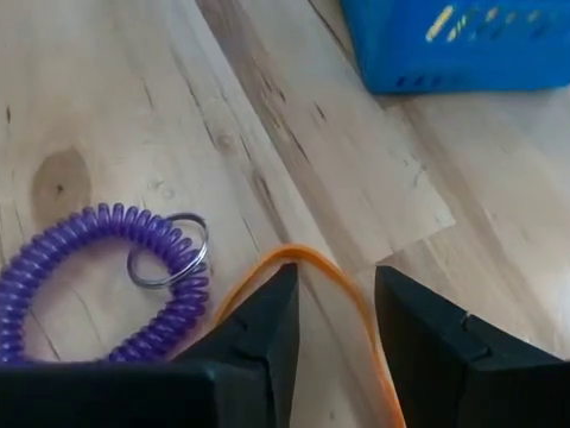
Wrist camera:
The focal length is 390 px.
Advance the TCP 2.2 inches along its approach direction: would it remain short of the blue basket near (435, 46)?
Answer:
No.
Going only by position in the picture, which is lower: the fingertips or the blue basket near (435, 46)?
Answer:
The fingertips.
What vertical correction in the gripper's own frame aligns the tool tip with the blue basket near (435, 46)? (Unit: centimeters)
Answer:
6.2 centimeters up.
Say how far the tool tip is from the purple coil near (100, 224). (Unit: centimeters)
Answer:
6.5 centimeters.
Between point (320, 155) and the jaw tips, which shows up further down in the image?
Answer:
The jaw tips.
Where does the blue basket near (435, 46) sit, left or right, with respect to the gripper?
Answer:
Right.
